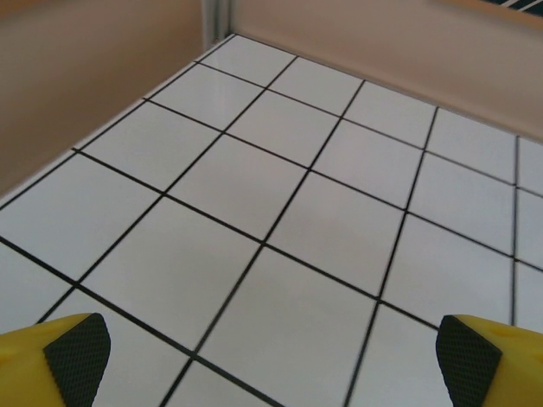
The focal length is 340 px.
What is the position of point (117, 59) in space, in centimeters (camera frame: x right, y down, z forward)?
(-17.1, -16.0, 37.6)

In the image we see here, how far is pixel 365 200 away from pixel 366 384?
0.16 metres

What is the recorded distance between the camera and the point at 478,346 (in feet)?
0.25

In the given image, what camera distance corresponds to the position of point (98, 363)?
3.47 inches

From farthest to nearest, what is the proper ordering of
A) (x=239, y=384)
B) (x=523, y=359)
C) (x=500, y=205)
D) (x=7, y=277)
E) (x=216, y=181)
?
(x=500, y=205)
(x=216, y=181)
(x=7, y=277)
(x=239, y=384)
(x=523, y=359)

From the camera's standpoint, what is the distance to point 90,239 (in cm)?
26.6

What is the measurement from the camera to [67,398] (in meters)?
0.08

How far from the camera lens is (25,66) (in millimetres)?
291

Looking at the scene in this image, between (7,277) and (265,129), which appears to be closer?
(7,277)

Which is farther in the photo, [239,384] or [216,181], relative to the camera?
[216,181]

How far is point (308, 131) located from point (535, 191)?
248 millimetres

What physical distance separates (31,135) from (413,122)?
1.336 ft

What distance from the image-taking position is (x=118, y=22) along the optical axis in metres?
0.36

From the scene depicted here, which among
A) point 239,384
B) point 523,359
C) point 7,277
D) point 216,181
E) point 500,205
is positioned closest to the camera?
point 523,359

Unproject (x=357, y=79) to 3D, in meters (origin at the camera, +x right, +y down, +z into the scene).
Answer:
(0.116, -0.166, 0.461)

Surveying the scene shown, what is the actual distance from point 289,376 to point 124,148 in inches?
9.99

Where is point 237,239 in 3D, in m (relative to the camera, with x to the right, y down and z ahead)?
(-0.028, 0.030, 0.281)

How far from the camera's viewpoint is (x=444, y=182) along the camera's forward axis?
35.3 centimetres

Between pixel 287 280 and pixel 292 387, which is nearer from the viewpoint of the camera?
pixel 292 387

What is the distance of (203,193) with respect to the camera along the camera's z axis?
307 millimetres

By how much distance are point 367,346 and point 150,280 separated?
16.3 centimetres

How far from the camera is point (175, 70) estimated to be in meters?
0.46

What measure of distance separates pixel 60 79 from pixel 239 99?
18.2cm
